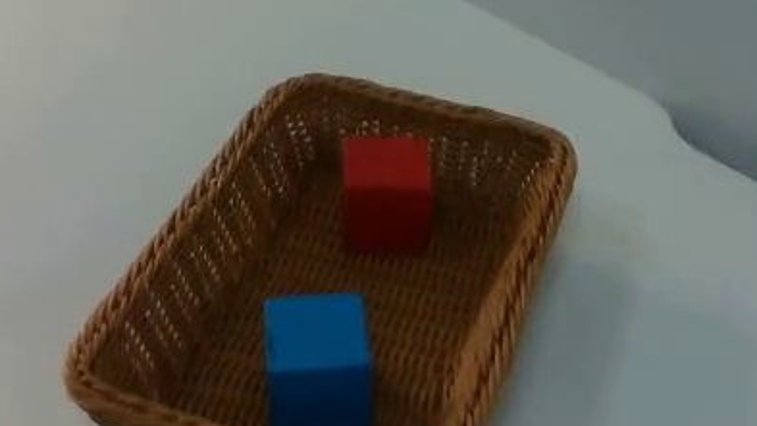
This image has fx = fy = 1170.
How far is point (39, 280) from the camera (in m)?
0.67
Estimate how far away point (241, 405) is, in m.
0.60
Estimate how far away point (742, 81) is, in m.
0.79
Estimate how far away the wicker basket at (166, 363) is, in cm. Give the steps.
True span ~ 19.6 cm
Opposite edges: (159, 231), (512, 354)
Span in pixels = sqrt((512 - 159)**2 + (354 - 231)**2) = 374 px
Depth = focal length * true span / span in pixels = 1170 * 19.6 / 374 = 61.3 cm
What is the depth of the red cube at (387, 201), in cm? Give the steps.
True span ~ 6.7 cm
Opposite edges: (387, 137), (387, 251)
Span in pixels = 251 - 137 = 114 px
Depth = focal length * true span / span in pixels = 1170 * 6.7 / 114 = 68.8 cm
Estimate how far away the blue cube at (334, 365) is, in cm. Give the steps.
True span ~ 4.8 cm
Opposite edges: (269, 369), (371, 363)
Span in pixels = sqrt((371 - 269)**2 + (369 - 363)**2) = 102 px
Depth = focal length * true span / span in pixels = 1170 * 4.8 / 102 = 55.1 cm
